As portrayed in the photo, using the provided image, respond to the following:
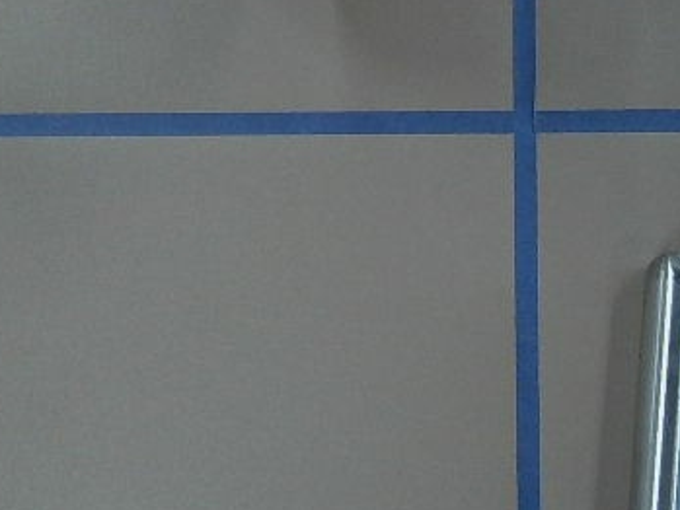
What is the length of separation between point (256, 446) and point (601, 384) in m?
0.150

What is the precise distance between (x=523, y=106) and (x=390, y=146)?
0.060 meters

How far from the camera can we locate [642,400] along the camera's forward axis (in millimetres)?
368

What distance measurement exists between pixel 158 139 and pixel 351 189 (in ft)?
0.282

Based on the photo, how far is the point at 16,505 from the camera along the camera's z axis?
0.409 meters

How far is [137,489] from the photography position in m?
0.403

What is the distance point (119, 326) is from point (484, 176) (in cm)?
16.9

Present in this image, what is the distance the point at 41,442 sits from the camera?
0.407 metres

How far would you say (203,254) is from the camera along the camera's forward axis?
1.308 ft

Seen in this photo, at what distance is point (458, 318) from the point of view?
15.24 inches

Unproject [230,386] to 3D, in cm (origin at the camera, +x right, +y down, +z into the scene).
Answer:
(-4.6, 5.6, 39.8)

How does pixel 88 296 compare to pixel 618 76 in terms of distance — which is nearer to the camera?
pixel 618 76

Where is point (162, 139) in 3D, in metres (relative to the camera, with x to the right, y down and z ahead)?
(-0.076, -0.050, 0.400)

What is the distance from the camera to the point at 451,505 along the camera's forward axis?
38.8 centimetres

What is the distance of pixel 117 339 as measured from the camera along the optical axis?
0.403m

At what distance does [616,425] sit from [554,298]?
0.198ft

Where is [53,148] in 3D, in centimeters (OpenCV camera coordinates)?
(-12.2, -4.6, 40.6)

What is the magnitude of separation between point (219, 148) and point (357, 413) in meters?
0.129

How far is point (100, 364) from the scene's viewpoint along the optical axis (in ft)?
1.325

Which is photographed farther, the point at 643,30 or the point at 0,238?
the point at 0,238

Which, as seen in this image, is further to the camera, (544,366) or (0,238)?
(0,238)
